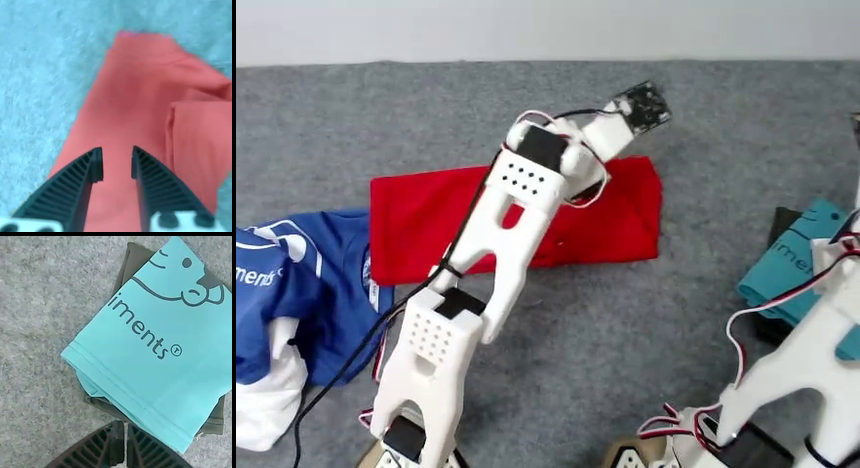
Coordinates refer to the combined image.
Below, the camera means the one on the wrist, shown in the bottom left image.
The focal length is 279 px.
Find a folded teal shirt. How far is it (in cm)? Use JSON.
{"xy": [169, 347], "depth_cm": 27.1}
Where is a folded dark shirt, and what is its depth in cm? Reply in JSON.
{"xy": [215, 418], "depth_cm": 30.3}
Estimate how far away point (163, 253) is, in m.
0.27
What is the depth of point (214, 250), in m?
0.32
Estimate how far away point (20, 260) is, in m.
0.26
